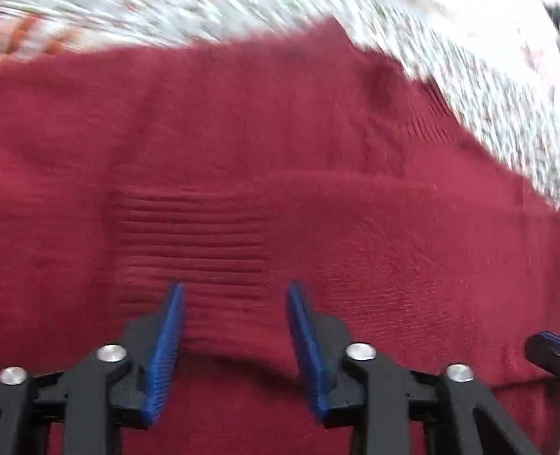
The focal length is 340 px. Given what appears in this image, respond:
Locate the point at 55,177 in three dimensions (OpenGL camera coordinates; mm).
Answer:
(-106, 23, -134)

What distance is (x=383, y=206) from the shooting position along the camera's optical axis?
20.1cm

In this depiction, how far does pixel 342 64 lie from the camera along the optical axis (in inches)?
8.75

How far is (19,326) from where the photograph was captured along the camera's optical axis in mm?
109

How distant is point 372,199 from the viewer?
198mm

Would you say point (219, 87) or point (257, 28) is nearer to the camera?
point (219, 87)

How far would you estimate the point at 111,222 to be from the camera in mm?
141

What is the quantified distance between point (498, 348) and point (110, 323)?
0.262 metres

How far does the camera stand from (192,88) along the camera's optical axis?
0.176m

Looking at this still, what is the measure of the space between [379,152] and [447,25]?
0.272 meters

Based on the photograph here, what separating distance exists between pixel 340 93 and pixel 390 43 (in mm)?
121

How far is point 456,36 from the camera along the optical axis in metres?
0.329

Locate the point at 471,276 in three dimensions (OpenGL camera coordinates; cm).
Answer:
(14.0, -3.7, -21.7)

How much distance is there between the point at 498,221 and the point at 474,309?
0.283 ft

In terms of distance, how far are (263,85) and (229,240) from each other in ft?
0.322

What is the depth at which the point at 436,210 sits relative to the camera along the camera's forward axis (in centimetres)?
21.9

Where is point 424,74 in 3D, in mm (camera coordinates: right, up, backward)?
(143, 141, -281)

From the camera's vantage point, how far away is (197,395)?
0.134 metres

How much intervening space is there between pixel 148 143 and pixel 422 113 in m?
0.207

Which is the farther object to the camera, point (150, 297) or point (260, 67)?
point (260, 67)

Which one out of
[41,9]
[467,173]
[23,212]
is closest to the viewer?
[23,212]

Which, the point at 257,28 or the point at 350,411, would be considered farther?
the point at 257,28

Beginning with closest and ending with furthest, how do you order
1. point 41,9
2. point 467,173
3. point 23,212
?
point 23,212 → point 41,9 → point 467,173
